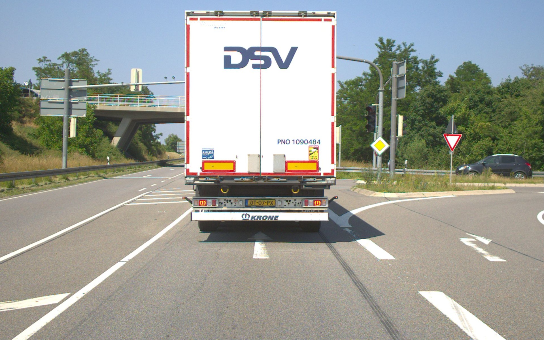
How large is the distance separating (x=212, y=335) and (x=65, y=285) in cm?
337

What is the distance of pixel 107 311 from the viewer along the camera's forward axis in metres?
9.08

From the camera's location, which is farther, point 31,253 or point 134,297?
point 31,253

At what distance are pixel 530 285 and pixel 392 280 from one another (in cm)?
159

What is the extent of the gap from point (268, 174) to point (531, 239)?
525 cm

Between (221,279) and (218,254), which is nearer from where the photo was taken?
(221,279)

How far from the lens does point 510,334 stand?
8.24m

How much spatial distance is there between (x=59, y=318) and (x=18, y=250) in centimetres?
604

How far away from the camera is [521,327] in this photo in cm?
857

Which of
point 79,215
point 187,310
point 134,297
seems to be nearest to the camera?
point 187,310

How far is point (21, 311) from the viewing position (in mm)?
9013

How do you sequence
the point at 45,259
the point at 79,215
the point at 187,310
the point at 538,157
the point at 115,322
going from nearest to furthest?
the point at 115,322 < the point at 187,310 < the point at 45,259 < the point at 79,215 < the point at 538,157

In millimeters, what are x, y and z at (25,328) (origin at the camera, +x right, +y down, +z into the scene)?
(-2053, 1352, 8143)

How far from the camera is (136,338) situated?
25.6 ft

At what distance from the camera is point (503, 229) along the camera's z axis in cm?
2038

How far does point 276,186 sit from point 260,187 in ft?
5.22

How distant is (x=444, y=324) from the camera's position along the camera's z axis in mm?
8612

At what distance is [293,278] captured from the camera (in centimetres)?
1176

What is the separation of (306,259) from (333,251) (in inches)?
53.5

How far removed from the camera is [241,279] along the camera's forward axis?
1134 cm

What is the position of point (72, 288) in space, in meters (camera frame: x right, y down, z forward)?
(-2.14, 1.32, 10.54)

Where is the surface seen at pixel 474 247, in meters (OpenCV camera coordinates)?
(3.35, 1.31, 15.87)

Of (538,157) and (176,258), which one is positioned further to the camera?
(538,157)
